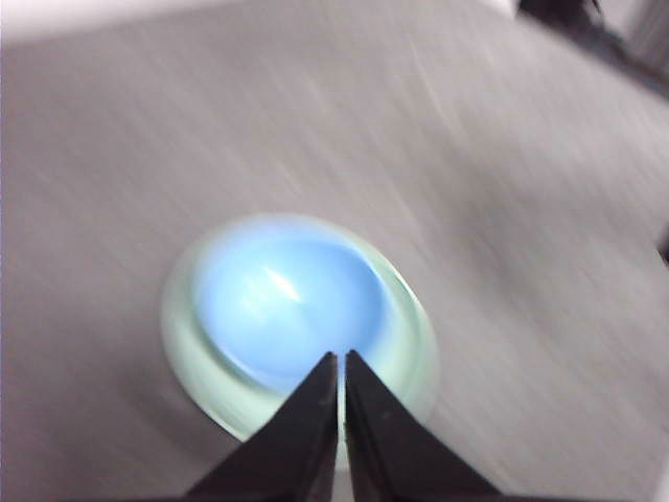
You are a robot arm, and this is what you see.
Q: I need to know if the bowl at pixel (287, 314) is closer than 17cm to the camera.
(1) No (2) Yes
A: 1
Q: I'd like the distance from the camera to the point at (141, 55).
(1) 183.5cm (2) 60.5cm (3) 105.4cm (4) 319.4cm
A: 2
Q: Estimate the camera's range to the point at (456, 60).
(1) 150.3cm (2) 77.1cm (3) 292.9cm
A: 2
